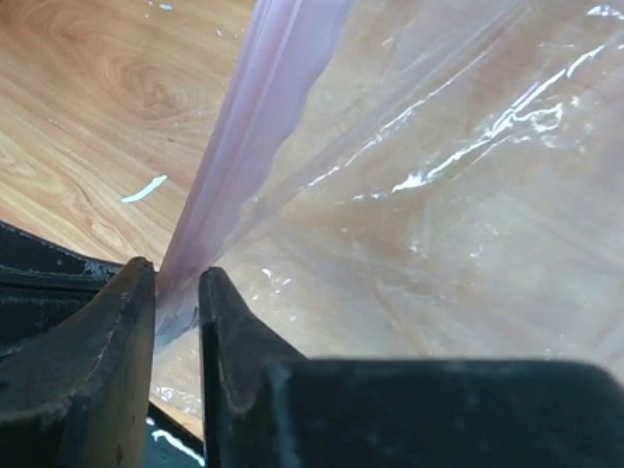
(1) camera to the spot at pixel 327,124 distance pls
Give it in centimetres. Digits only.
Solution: 31.3
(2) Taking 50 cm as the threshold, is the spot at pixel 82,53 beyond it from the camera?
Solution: No.
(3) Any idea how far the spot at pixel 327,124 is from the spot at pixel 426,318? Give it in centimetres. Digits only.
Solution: 10.8
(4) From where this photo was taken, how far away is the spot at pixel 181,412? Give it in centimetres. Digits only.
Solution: 34.8
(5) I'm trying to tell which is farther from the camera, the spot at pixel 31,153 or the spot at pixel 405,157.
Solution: spot at pixel 31,153
